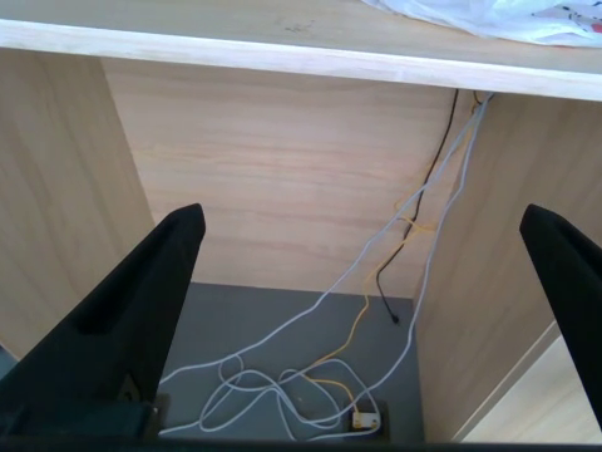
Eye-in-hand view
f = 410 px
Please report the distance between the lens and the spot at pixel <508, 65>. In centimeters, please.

Its depth is about 24.0 cm.

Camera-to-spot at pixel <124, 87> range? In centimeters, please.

That's 90.7 cm.

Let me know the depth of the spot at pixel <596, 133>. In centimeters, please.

About 47.6 cm from the camera.

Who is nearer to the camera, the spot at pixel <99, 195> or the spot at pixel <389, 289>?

The spot at pixel <99, 195> is closest.

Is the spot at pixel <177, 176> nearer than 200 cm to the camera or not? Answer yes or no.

yes

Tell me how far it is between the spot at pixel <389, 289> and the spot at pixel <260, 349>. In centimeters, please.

Estimated: 41.4 cm.

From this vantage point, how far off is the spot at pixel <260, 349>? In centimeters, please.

Roughly 119.7 cm.

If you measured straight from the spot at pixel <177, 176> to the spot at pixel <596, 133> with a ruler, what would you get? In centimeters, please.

Roughly 85.9 cm.

